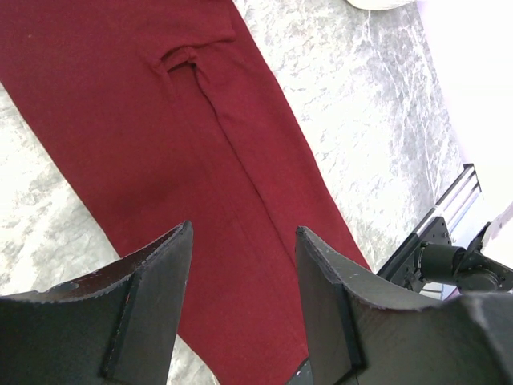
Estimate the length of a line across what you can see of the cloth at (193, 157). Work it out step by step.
True size ≈ 23.7 cm
Edge pixels: (98, 223), (283, 96)
Size in the image = √((283 - 98)² + (223 - 96)²) = 224 px
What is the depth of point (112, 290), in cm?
7.1
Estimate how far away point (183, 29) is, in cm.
30.0
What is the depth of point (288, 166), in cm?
37.6
